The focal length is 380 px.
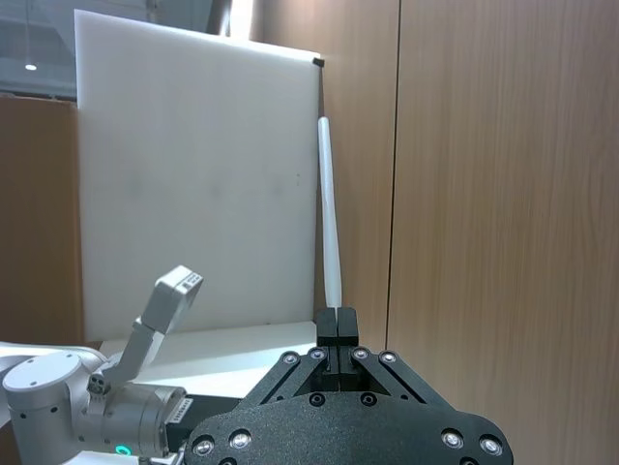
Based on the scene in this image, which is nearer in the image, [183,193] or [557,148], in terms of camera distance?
[557,148]

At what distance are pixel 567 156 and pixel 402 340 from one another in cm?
38.0

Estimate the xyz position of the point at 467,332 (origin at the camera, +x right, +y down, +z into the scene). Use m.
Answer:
(0.202, 0.130, 0.490)

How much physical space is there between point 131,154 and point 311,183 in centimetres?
41.7

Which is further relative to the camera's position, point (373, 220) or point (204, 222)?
point (204, 222)

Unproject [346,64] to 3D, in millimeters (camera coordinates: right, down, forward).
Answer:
(74, -351, 792)

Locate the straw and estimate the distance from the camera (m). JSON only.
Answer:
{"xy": [329, 213], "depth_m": 0.190}

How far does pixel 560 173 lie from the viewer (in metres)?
0.366

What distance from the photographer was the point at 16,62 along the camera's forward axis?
2.887 metres

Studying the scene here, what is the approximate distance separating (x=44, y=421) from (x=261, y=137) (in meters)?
0.706

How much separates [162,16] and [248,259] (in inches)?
104.46

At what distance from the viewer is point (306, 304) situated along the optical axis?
39.62 inches

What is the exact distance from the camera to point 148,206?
836mm

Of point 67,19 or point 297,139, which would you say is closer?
point 297,139

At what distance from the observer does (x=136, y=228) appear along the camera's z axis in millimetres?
834

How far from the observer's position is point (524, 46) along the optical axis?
39.8 cm

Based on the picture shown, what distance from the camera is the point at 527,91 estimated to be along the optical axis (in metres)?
0.397

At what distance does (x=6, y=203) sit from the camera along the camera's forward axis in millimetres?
720
